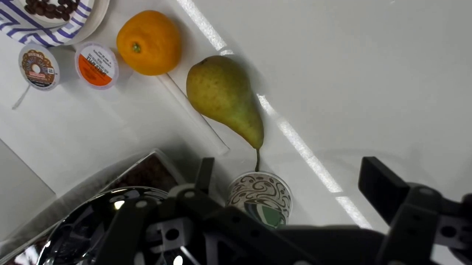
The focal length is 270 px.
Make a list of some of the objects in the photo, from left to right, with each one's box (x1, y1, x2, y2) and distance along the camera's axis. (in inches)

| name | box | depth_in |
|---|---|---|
| striped paper plate | [0, 0, 95, 47] | 11.9 |
| coffee pod | [19, 44, 77, 91] | 11.5 |
| orange fruit | [117, 10, 181, 75] | 10.1 |
| white straw | [157, 74, 229, 155] | 13.1 |
| green pear | [186, 56, 264, 171] | 10.0 |
| patterned paper cup | [226, 172, 292, 228] | 11.7 |

